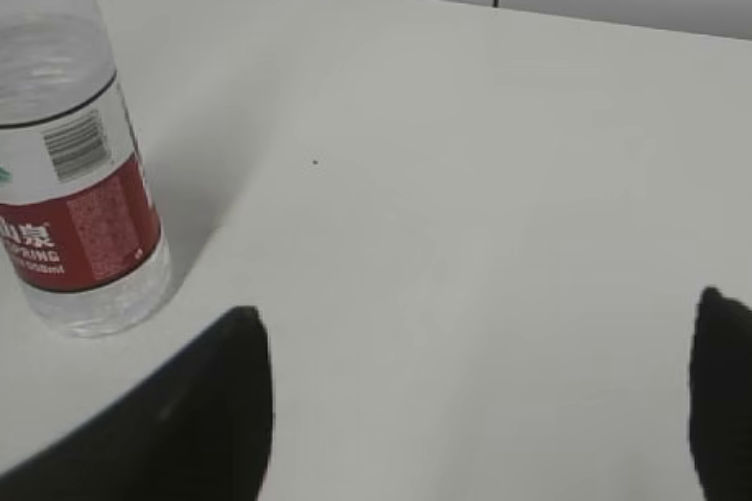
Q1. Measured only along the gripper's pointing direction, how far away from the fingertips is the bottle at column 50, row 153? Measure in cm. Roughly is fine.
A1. 18 centimetres

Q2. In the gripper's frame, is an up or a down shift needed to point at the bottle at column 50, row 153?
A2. down

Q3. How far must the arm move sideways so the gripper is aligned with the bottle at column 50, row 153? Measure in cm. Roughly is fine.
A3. left: 16 centimetres

